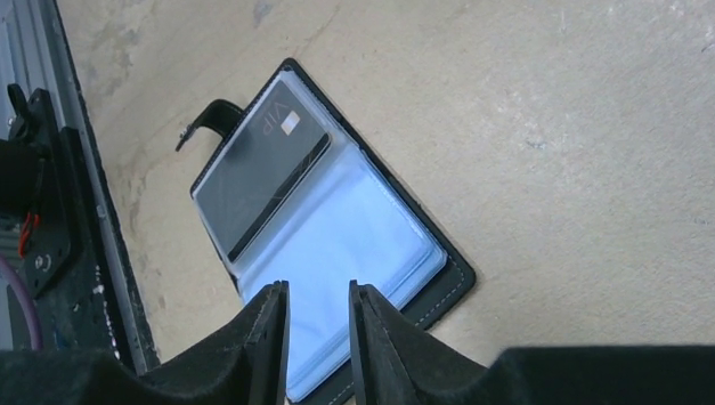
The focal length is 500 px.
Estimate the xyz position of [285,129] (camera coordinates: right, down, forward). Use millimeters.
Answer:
(-37, -37, 249)

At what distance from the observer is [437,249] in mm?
195

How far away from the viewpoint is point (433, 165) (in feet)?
0.69

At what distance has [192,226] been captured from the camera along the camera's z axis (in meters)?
0.30

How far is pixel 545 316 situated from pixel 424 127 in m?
0.09

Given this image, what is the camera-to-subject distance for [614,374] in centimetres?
3.4

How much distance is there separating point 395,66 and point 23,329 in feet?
1.19

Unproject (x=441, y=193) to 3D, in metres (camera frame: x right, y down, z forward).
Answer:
(0.034, -0.004, 0.206)

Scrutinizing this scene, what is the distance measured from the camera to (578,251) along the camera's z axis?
0.17 m

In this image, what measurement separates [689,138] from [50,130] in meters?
0.45

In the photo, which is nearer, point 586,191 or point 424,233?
point 586,191

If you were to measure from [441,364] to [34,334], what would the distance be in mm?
392

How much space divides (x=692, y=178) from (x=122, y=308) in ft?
1.06

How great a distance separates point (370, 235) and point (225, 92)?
14.7 centimetres

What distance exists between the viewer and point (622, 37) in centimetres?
17.7

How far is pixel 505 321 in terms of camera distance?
0.18m

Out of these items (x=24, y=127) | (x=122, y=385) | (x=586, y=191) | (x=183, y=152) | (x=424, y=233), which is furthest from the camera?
(x=24, y=127)

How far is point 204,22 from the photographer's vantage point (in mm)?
326

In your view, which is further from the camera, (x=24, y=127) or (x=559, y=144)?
(x=24, y=127)

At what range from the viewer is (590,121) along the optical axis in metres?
0.18

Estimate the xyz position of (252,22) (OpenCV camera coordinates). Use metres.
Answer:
(-0.065, -0.111, 0.296)

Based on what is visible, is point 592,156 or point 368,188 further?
point 368,188

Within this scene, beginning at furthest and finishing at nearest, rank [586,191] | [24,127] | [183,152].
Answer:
[24,127] > [183,152] > [586,191]
